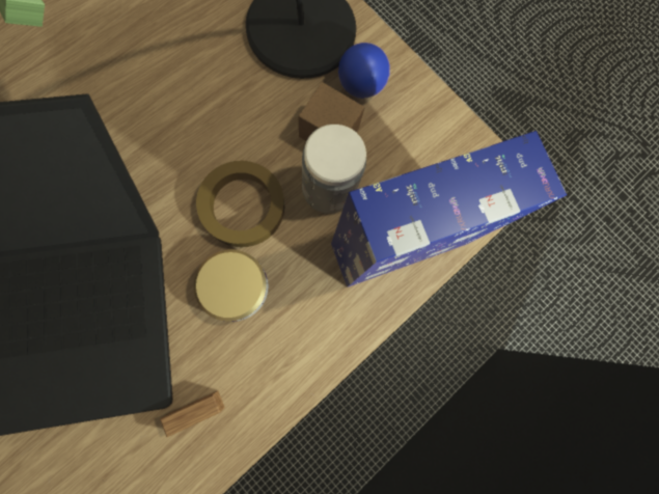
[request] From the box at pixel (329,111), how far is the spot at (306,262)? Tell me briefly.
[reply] The distance is about 8 inches.
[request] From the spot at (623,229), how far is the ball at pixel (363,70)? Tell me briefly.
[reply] The distance is about 48 inches.
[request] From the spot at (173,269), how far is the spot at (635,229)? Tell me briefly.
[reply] The distance is about 57 inches.
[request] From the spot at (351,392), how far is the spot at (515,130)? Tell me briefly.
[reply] The distance is about 39 inches.
